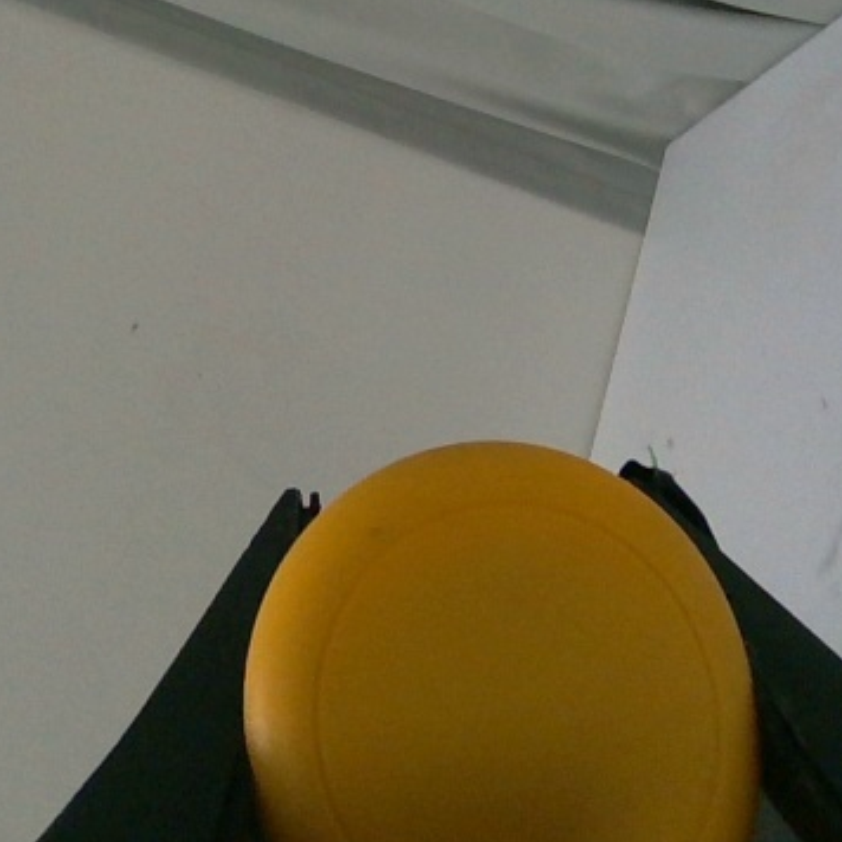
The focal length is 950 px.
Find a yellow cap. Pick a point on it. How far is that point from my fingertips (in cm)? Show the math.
Where the fingertips would meet: at (422, 502), depth ≈ 10.0 cm
Yellow cap: at (497, 658), depth ≈ 6.7 cm
Forward = object depth - fingertip depth = 6.7 - 10.0 = -3.3 cm
Right of the fingertips ≈ 0.3 cm
Down from the fingertips ≈ 0.4 cm
Distance = √(forward² + right² + down²) = √((-3.3)² + 0.3² + 0.4²) = 3.3 cm
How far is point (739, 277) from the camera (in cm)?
67.0
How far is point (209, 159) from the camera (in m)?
0.809
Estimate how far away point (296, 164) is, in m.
0.822
